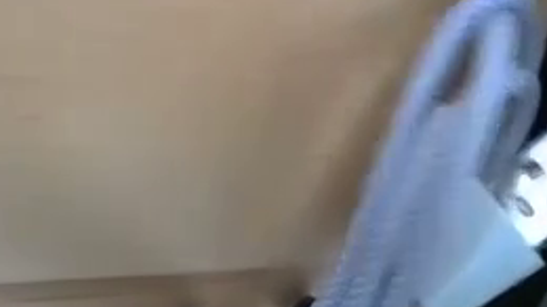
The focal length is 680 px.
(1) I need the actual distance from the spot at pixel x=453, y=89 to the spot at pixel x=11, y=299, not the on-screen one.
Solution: 65 mm
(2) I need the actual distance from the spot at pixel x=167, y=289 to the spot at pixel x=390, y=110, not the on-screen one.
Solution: 42 mm
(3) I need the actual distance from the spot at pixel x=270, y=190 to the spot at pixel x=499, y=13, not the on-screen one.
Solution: 39 mm
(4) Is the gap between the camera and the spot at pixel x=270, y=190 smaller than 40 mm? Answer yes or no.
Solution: no
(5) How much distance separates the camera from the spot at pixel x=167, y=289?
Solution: 99 mm
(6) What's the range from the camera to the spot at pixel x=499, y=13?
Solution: 93 mm
